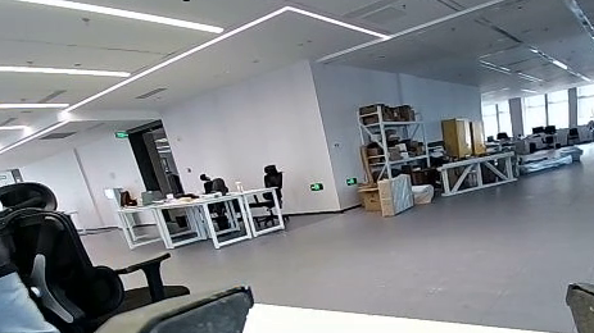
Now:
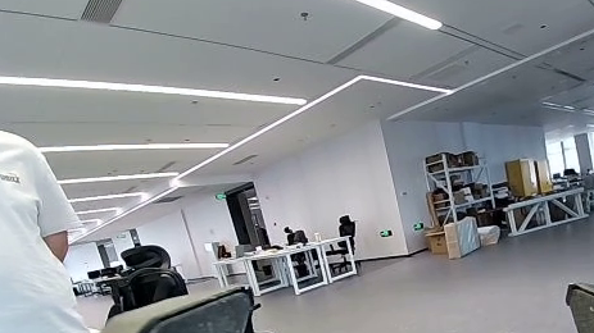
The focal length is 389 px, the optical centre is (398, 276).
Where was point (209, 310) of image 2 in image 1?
on the gripper
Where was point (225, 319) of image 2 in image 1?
on the gripper
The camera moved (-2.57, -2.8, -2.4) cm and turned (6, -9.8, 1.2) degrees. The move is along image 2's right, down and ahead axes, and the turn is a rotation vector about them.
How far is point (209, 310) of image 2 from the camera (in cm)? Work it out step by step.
Same point in image 1: it moves with the camera, so can't triangulate
Depth ~ 8.2 cm
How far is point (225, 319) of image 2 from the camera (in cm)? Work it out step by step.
Same point in image 1: it moves with the camera, so can't triangulate
Depth ~ 8.6 cm
